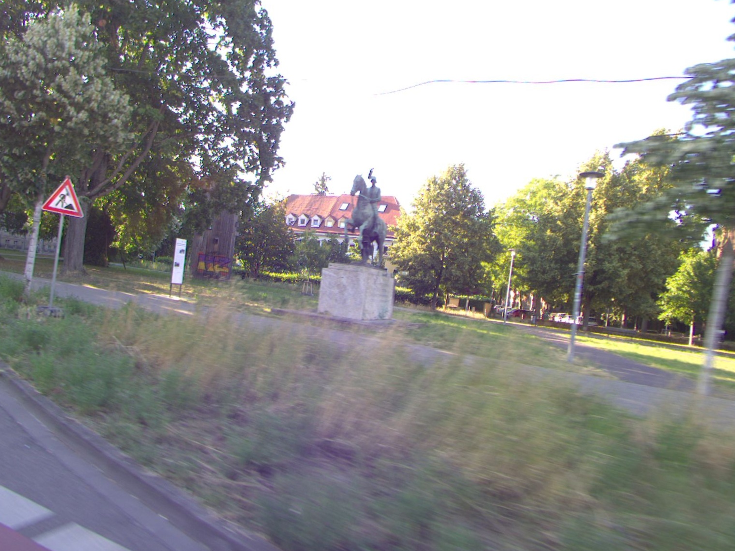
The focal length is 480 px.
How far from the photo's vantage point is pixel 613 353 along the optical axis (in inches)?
752

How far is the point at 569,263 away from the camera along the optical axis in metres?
36.0

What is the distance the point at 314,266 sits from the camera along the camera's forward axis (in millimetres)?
38416

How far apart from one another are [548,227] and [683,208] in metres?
31.0

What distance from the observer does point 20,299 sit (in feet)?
34.0

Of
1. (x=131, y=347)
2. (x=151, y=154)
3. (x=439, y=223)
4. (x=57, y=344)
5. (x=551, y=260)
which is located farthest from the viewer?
(x=439, y=223)

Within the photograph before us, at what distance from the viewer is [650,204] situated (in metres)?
5.99

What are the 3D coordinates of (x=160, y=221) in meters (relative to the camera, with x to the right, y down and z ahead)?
(-12.00, -3.04, 27.13)

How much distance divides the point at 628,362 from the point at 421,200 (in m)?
27.8

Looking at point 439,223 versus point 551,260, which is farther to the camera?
point 439,223

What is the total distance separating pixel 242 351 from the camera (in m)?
6.65

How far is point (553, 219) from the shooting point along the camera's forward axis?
35316 mm

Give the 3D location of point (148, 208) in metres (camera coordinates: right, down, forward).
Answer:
(-12.77, -3.74, 27.20)

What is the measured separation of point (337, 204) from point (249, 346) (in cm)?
6806

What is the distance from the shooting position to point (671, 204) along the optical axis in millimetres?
5896

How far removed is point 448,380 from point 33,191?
10204 mm

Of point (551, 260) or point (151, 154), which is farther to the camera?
point (551, 260)

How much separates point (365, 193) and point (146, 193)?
16.8m

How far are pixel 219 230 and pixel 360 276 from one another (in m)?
26.0

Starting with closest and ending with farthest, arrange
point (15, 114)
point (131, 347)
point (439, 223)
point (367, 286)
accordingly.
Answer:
1. point (131, 347)
2. point (15, 114)
3. point (367, 286)
4. point (439, 223)

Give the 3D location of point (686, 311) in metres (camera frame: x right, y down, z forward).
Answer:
(25.13, 2.76, 38.93)

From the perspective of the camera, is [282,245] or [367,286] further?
[282,245]

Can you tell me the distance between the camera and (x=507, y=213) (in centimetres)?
5093
